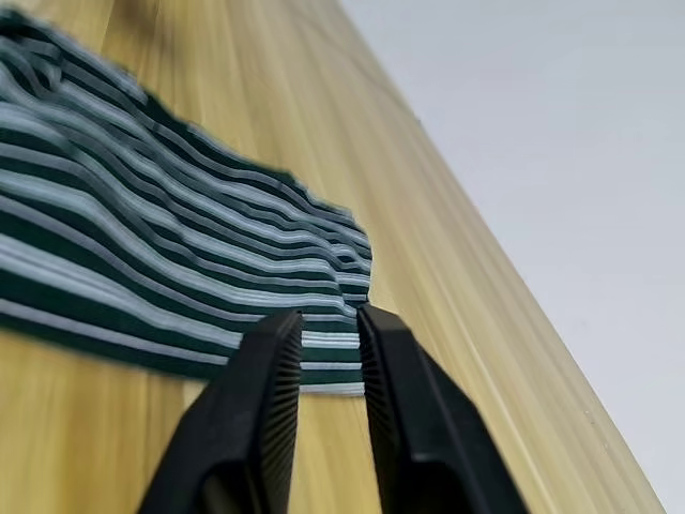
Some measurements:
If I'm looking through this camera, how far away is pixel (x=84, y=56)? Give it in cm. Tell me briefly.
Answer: Looking through the camera, pixel (x=84, y=56) is about 21.6 cm away.
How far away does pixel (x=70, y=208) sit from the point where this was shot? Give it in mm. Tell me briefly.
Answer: Pixel (x=70, y=208) appears at a camera distance of 150 mm.
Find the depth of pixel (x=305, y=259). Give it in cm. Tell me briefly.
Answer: From the lens, pixel (x=305, y=259) is about 25.1 cm away.
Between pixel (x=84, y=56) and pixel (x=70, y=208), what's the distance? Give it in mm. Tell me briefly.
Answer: Pixel (x=70, y=208) lies at a distance from pixel (x=84, y=56) of about 144 mm.
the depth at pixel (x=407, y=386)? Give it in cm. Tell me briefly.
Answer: Pixel (x=407, y=386) sits 6.3 cm from the camera.
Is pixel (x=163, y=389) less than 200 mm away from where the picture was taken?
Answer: yes
